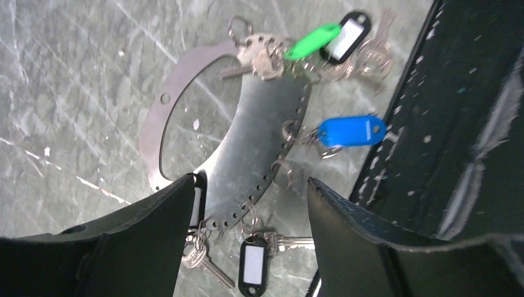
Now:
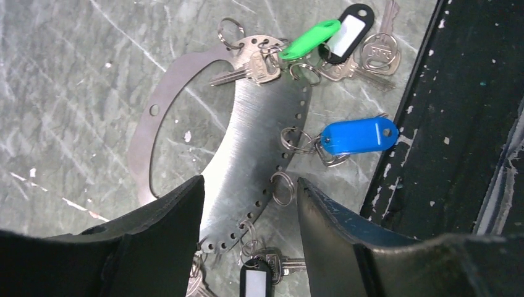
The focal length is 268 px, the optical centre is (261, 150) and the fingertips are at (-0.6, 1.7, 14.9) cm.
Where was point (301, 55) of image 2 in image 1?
[303, 56]
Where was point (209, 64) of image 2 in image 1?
[218, 57]
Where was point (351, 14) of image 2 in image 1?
[351, 19]
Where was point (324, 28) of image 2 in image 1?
[326, 32]
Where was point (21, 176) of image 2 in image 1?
[36, 155]
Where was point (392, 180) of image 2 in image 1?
[377, 171]
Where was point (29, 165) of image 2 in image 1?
[43, 144]
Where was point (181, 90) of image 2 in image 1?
[191, 81]
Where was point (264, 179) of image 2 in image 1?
[265, 166]
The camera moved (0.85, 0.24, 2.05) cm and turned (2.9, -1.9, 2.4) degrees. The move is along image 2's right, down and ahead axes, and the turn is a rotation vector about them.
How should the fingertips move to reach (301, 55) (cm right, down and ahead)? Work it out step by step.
Same point in image 1: (303, 56)
Lens distortion: small
Without the rotation = (303, 56) rotated by (-2.9, 1.9, -2.4) degrees = (308, 69)
Shift in y = 69 - 55 = 14 px
Pixels from centre = 69 - 150 = -81 px
Depth = (focal length * move down - pixels from centre * move ahead) / shift = (268 * 0.24 - (-81) * 2.05) / 14 = (64.32 - (-166.05)) / 14 = 230.37 / 14 = 16.5 cm
Right of the camera = (x - centre x) * depth / focal length = (301 - 261) * 16.5 / 268 = 2.5 cm
Down from the camera = (y - centre y) * depth / focal length = (55 - 150) * 16.5 / 268 = -5.8 cm
From the fingertips = (right, down, depth) - fingertips = (2.5, -5.8, 16.5) - (-0.6, 1.7, 14.9) = (3.1, -7.5, 1.6) cm
Between the fingers? no
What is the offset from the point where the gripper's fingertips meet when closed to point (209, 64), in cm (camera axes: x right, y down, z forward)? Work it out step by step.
Same point in image 1: (218, 57)
Lens distortion: small
Without the rotation = (218, 57) rotated by (-2.9, 1.9, -2.4) degrees = (224, 74)
Shift in x = 224 - 209 = 15 px
Pixels from centre = 224 - 261 = -37 px
Depth = (focal length * move right - pixels from centre * move ahead) / shift = (268 * 0.85 - (-37) * 2.05) / 15 = (227.8 - (-75.85)) / 15 = 303.65 / 15 = 20.2 cm
Right of the camera = (x - centre x) * depth / focal length = (209 - 261) * 20.2 / 268 = -3.9 cm
Down from the camera = (y - centre y) * depth / focal length = (64 - 150) * 20.2 / 268 = -6.5 cm
From the fingertips = (right, down, depth) - fingertips = (-3.9, -6.5, 20.2) - (-0.6, 1.7, 14.9) = (-3.3, -8.2, 5.3) cm
Between the fingers? no
